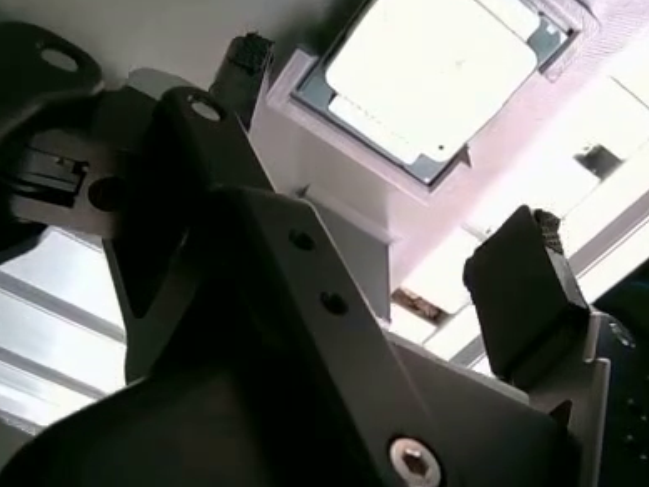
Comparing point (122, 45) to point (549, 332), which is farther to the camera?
point (122, 45)

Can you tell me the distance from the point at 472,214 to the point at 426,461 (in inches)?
6.34

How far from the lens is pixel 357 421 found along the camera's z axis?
0.223 ft

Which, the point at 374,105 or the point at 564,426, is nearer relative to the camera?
the point at 564,426

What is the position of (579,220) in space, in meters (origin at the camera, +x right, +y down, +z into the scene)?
(0.085, -0.007, 0.221)

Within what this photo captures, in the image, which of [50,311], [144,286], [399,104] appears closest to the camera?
[144,286]

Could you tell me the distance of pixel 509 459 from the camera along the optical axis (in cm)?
8.5

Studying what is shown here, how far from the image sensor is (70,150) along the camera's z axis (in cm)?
10.4

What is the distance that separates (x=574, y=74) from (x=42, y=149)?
0.142 meters

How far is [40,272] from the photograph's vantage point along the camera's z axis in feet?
0.789

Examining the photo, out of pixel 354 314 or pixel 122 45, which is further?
pixel 122 45

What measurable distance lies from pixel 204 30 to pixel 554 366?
0.125m

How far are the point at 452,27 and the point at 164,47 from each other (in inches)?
3.03

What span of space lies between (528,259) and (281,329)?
8.2cm

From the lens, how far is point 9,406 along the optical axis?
0.286 meters

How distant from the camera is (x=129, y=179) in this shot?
4.40 inches

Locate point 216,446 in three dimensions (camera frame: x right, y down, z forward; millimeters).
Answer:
(-11, 21, 68)

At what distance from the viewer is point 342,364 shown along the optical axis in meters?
0.074

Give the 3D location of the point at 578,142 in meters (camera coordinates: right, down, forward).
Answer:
(0.078, -0.031, 0.205)

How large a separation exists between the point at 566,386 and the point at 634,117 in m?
0.122

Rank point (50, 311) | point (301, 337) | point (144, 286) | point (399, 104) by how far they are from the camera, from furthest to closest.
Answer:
1. point (50, 311)
2. point (399, 104)
3. point (144, 286)
4. point (301, 337)

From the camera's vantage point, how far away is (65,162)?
0.105m

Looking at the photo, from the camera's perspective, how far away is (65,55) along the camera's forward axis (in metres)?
0.106
